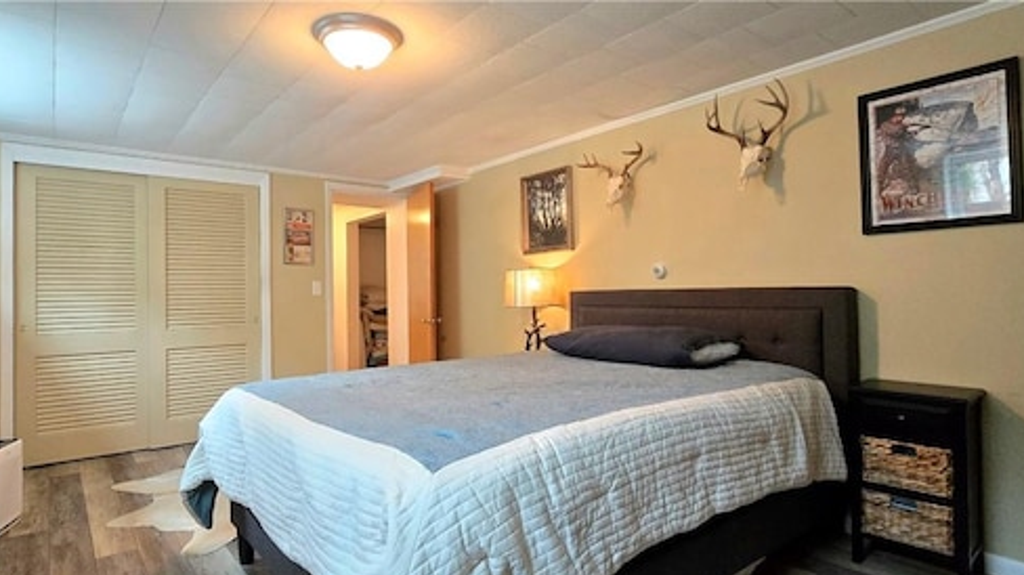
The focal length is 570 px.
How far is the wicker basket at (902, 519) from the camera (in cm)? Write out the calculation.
Edge pixels: (862, 512), (954, 532)
True span ≈ 33.1 cm
Span in the image = sqrt((954 - 862)^2 + (532 - 512)^2) = 94 px
Distance = focal length * true span / span in the image = 570 * 33.1 / 94 = 200.7 cm
